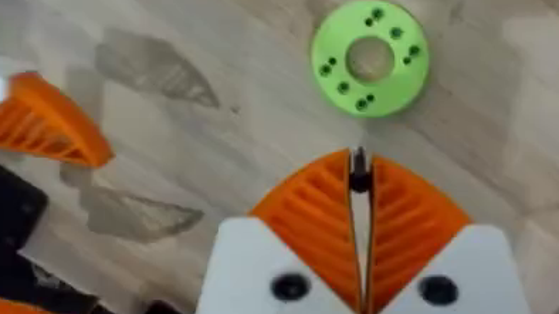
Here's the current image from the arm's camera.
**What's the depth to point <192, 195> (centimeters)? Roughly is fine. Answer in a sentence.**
Point <192, 195> sits 47 centimeters from the camera.

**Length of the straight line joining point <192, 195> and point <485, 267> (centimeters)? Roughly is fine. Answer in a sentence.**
The distance of point <192, 195> from point <485, 267> is about 36 centimeters.

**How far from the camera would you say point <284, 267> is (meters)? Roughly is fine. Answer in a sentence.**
In this image, the depth of point <284, 267> is roughly 0.15 meters.

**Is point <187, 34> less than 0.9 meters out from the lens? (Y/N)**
Y.

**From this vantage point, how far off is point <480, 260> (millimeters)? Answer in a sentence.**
Measured from the camera, point <480, 260> is 140 millimeters away.

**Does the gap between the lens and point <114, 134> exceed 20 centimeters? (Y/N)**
Y.

